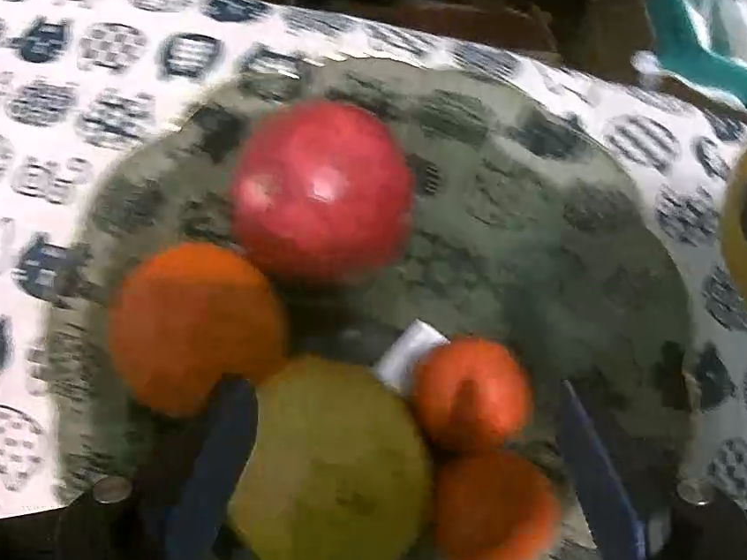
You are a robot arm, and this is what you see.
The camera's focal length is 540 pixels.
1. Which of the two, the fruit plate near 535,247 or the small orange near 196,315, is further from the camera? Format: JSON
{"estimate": "fruit plate"}
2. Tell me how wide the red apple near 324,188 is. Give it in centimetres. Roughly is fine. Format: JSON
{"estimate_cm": 7}
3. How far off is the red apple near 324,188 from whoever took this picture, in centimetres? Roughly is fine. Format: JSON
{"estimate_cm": 19}
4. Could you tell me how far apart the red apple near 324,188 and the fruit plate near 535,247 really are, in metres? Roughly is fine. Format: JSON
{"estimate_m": 0.12}
